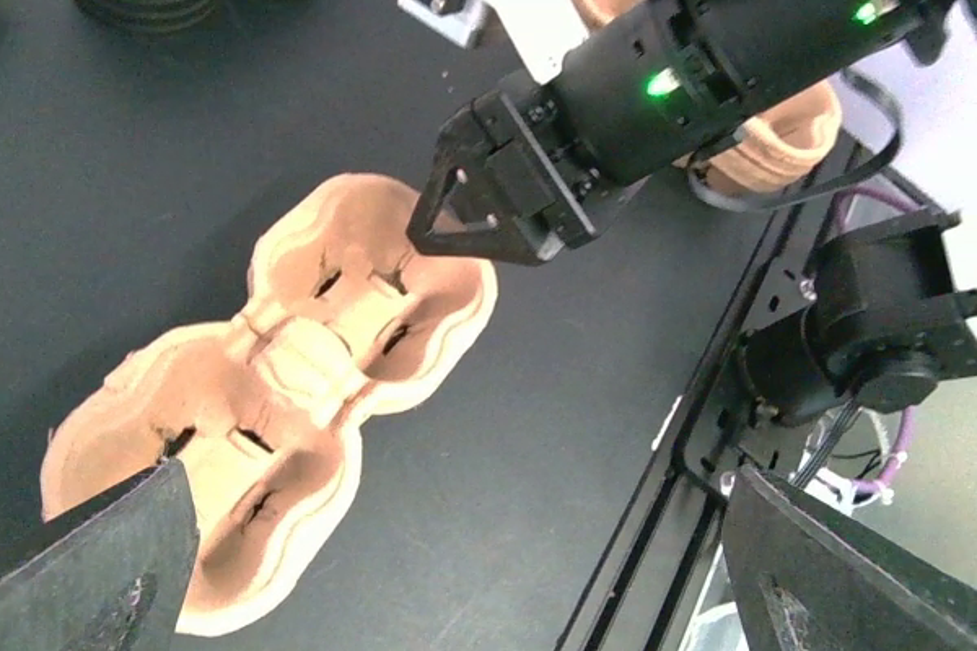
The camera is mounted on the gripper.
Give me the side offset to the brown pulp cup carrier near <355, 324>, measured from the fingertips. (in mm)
57 mm to the left

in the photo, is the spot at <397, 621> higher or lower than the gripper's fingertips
lower

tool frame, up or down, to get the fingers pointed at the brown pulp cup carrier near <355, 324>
down

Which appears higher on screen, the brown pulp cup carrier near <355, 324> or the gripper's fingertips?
the brown pulp cup carrier near <355, 324>

